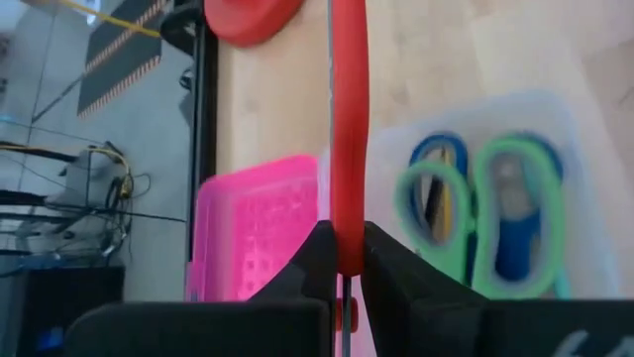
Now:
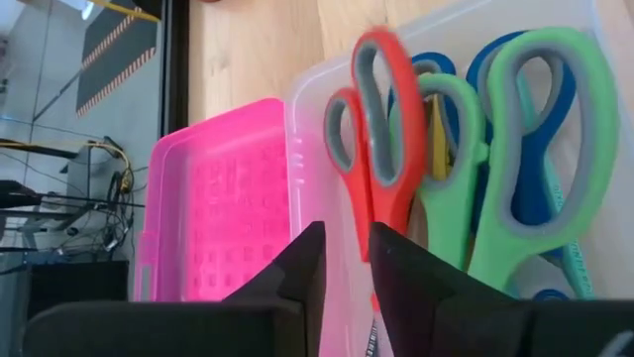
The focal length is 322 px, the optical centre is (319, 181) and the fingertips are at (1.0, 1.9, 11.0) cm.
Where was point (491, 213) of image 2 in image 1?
[480, 272]
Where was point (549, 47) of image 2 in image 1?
[516, 153]
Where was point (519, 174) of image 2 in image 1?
[499, 243]
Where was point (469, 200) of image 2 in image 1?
[463, 261]
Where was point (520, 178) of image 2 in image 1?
[502, 249]
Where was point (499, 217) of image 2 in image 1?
[486, 276]
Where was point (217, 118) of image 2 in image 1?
[254, 168]
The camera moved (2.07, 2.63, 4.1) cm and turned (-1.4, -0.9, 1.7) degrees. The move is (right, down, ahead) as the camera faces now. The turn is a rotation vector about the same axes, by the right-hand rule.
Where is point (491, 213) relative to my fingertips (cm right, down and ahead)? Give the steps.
Match in image 1: (480, 272)
Lens distortion: small
Without the rotation = (480, 272) rotated by (1.4, 0.9, -1.7) degrees = (488, 259)
Shift in y = 259 - 213 = 46 px
Pixels from centre = 259 - 181 = 78 px
Depth = (focal length * move down - pixels from centre * move ahead) / shift = (322 * 2.63 - 78 * 4.1) / 46 = (846.86 - 319.8) / 46 = 527.06 / 46 = 11.5 cm
Right of the camera = (x - centre x) * depth / focal length = (491 - 319) * 11.5 / 322 = 6.1 cm
Down from the camera = (y - centre y) * depth / focal length = (213 - 181) * 11.5 / 322 = 1.1 cm
Offset = (right, down, depth) - fingertips = (6.1, 1.1, 11.5) - (1.0, 1.9, 11.0) = (5.1, -0.8, 0.5) cm
Between the fingers? no
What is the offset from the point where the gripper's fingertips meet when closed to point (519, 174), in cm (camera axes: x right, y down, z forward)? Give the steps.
Match in image 1: (499, 243)
Lens distortion: small
Without the rotation = (499, 243) rotated by (1.4, 0.9, -1.7) degrees = (507, 230)
Shift in y = 230 - 174 = 56 px
Pixels from centre = 230 - 181 = 49 px
Depth = (focal length * move down - pixels from centre * move ahead) / shift = (322 * 2.63 - 49 * 4.1) / 56 = (846.86 - 200.9) / 56 = 645.96 / 56 = 11.5 cm
Right of the camera = (x - centre x) * depth / focal length = (519 - 319) * 11.5 / 322 = 7.1 cm
Down from the camera = (y - centre y) * depth / focal length = (174 - 181) * 11.5 / 322 = -0.2 cm
Offset = (right, down, depth) - fingertips = (7.1, -0.2, 11.5) - (1.0, 1.9, 11.0) = (6.1, -2.1, 0.5) cm
Between the fingers? no
